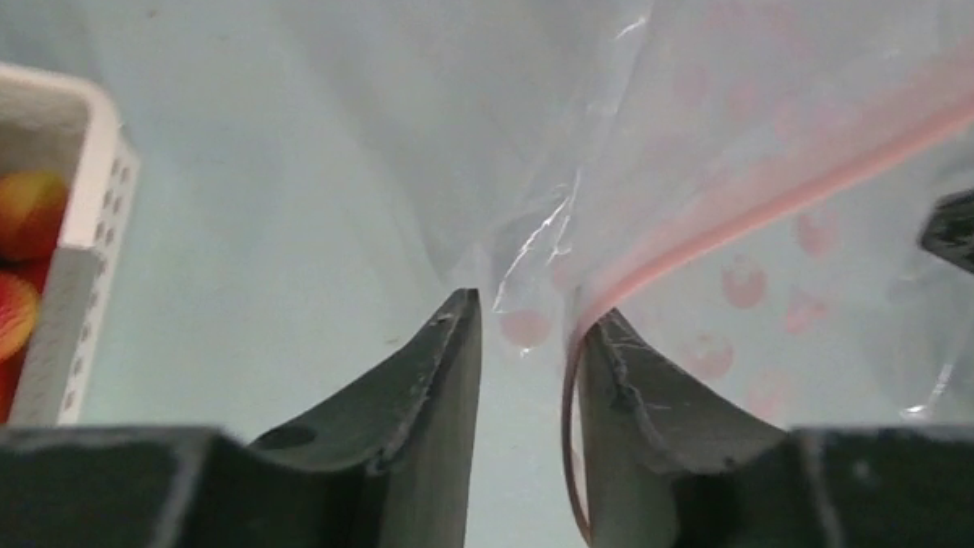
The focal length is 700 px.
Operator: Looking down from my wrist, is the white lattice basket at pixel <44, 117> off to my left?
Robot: Yes.
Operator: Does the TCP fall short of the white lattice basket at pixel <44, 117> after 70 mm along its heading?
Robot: Yes.
